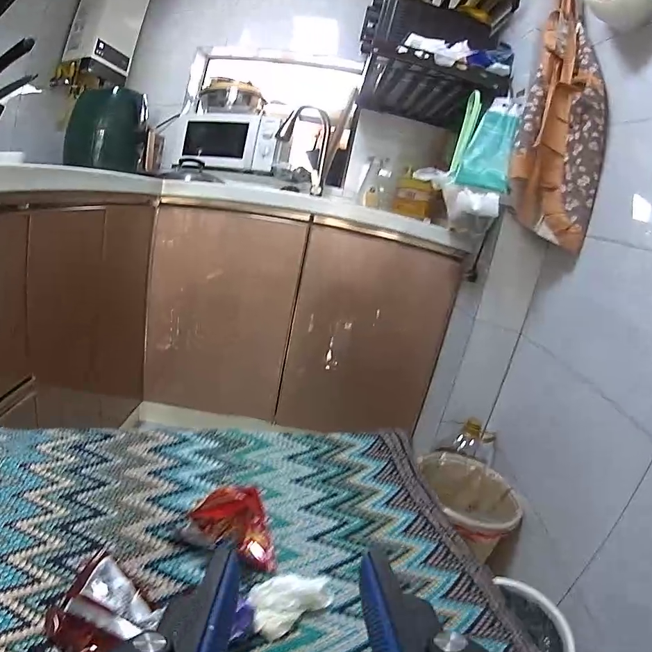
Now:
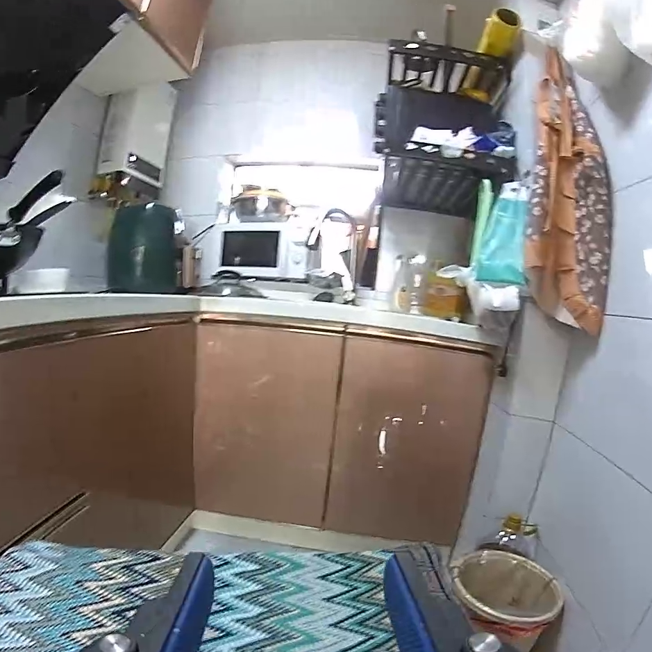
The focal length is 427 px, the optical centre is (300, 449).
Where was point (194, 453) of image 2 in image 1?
[144, 342]
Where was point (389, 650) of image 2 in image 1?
[365, 538]
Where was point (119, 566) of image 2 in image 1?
[68, 446]
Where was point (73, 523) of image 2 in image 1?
[19, 408]
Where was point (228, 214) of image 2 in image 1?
[195, 104]
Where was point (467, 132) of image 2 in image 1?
[463, 46]
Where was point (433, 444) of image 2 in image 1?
[393, 343]
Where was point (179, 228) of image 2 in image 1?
[144, 115]
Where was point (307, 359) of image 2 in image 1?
[269, 249]
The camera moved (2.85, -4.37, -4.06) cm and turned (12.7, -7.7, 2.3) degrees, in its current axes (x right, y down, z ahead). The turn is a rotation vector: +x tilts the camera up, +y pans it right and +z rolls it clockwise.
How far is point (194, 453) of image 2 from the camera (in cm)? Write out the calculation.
In image 1: (144, 342)
Lens distortion: too large to triangulate
Depth by eye: about 139.7 cm
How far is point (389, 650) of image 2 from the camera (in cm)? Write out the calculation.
In image 1: (365, 538)
Lens distortion: too large to triangulate
Depth by eye: about 41.5 cm
